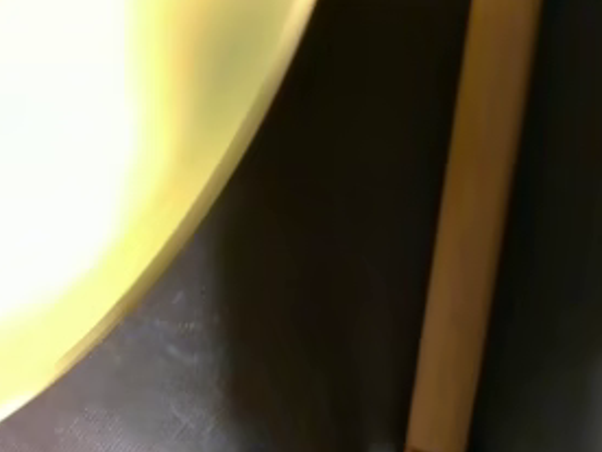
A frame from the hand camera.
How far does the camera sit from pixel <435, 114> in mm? 84
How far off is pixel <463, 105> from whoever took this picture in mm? 81
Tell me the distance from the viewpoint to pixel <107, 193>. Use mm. 87
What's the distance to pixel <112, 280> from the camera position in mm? 79
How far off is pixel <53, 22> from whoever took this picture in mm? 87
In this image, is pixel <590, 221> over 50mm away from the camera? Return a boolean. true
